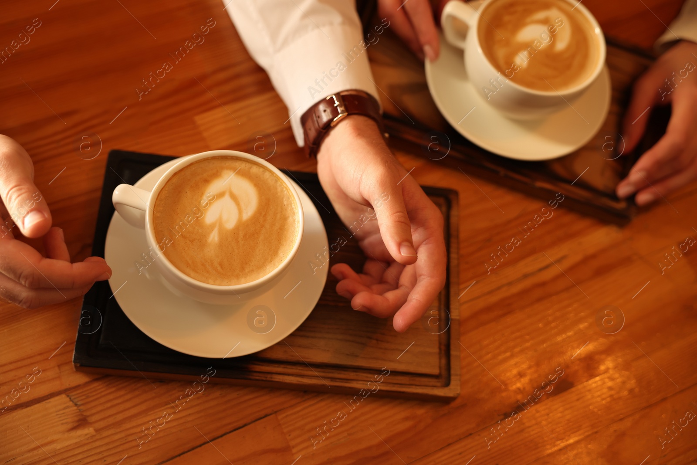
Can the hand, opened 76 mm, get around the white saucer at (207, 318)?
no
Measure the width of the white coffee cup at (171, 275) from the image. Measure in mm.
115
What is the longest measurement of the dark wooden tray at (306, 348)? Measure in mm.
267
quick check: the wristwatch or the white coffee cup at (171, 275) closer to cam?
white coffee cup
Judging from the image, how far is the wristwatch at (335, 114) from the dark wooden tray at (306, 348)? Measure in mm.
181
